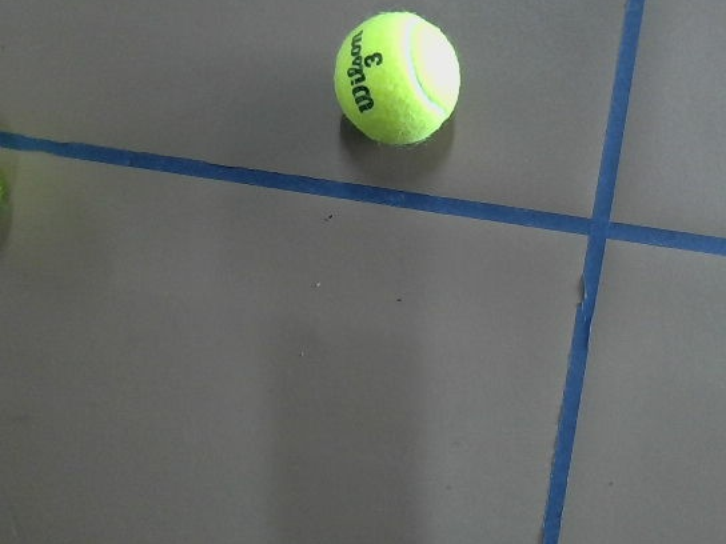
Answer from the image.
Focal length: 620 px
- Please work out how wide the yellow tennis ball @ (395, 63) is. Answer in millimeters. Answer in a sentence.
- The real width of the yellow tennis ball @ (395, 63) is roughly 64 mm.
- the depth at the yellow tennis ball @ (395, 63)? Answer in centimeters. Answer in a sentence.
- Looking through the camera, the yellow tennis ball @ (395, 63) is about 30.1 cm away.
